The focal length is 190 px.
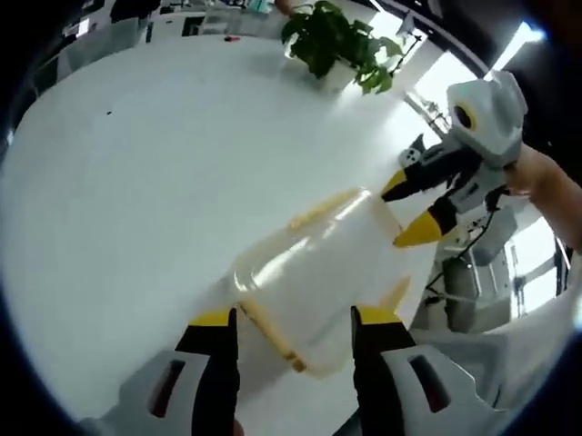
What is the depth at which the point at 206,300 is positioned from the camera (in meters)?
0.155

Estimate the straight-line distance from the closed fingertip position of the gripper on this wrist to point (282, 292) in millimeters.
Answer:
59

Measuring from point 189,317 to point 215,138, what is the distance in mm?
233

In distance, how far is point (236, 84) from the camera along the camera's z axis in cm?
33.9

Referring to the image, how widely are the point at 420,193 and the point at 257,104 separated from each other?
45.0 cm

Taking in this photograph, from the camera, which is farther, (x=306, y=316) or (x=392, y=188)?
(x=392, y=188)

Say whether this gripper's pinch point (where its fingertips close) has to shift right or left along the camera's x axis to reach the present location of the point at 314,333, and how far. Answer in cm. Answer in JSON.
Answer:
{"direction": "right", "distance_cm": 2.1}

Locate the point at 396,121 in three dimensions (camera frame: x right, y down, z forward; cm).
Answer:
(44.8, -43.1, 69.3)

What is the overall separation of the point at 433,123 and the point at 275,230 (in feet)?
11.058

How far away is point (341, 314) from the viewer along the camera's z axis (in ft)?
0.630

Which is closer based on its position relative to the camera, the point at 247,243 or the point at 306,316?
the point at 306,316

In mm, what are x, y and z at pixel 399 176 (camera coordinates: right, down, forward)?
(122, -49, 201)

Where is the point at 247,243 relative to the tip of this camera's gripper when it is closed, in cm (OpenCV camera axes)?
(-4.8, -2.3, 7.4)

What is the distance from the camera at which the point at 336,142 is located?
363mm

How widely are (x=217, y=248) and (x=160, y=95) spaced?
1.060ft

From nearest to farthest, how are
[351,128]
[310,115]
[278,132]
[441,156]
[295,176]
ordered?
[441,156] < [295,176] < [278,132] < [310,115] < [351,128]

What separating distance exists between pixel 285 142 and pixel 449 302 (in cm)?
118.1

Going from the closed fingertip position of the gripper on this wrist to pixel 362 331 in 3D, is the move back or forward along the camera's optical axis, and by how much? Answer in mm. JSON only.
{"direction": "back", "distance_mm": 46}

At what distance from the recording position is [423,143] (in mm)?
486

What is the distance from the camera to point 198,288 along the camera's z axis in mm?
157

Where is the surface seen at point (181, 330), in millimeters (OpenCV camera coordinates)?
(-105, 102, 131)

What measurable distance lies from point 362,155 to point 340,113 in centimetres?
16.5

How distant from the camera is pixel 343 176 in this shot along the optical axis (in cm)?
31.6

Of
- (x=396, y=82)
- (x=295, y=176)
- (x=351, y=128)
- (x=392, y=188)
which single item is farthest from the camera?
(x=396, y=82)

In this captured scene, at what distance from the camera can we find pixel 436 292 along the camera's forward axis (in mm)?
886

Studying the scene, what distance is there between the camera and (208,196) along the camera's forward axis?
20.3 centimetres
